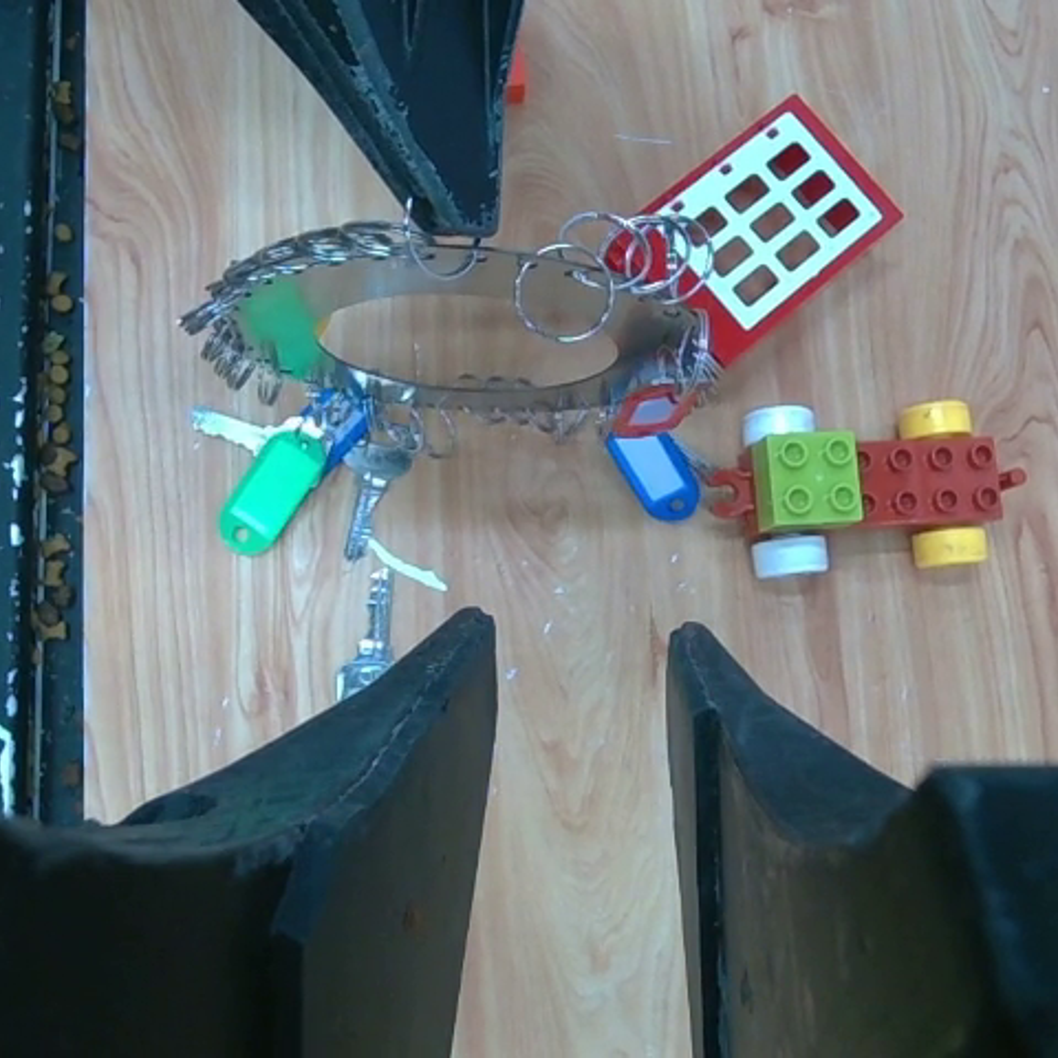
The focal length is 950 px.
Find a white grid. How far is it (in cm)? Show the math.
Pixel: (706, 197)
Opposite edges: (721, 162), (814, 274)
Apparent size = √((814 - 721)² + (274 - 162)²) = 146 px
Actual size ≈ 5.4 cm
Distance from the camera = focal length × actual size / apparent size = 950 × 5.4 / 146 = 35.1 cm
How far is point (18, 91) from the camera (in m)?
0.348
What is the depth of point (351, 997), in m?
0.071
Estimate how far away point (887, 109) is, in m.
0.403
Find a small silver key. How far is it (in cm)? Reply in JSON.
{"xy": [375, 461], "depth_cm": 34.8}
